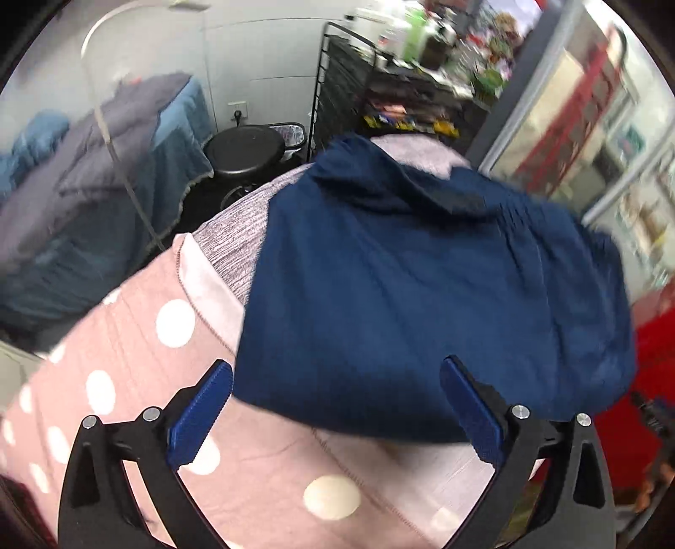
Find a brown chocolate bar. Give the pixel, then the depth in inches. I can't see the brown chocolate bar here.
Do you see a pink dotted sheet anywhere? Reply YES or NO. YES
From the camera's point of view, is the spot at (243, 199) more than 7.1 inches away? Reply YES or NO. YES
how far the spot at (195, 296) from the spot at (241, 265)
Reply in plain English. The real-world distance between the spot at (195, 296) and the spot at (241, 265) is approximately 3.3 inches.
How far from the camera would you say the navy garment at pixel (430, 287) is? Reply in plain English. The navy garment at pixel (430, 287) lies at roughly 8.1 inches from the camera.
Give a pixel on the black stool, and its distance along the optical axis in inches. (245, 150), 31.8 inches
